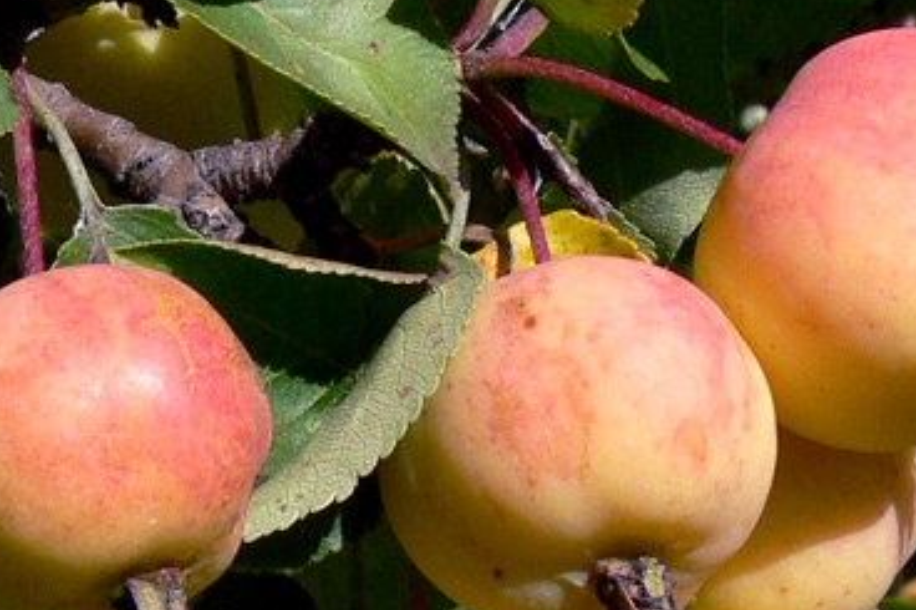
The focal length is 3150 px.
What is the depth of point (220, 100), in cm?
39.0
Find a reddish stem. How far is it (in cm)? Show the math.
Position in the image: (608, 93)
Edge pixels: (474, 61), (740, 143)
Size in pixels = √((740 − 474)² + (143 − 61)²) = 278 px
Real size ≈ 3.0 cm
Distance from the camera = focal length × real size ÷ size in pixels = 3150 × 3.0 ÷ 278 = 34.0 cm
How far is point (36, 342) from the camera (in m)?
0.280
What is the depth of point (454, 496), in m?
0.308
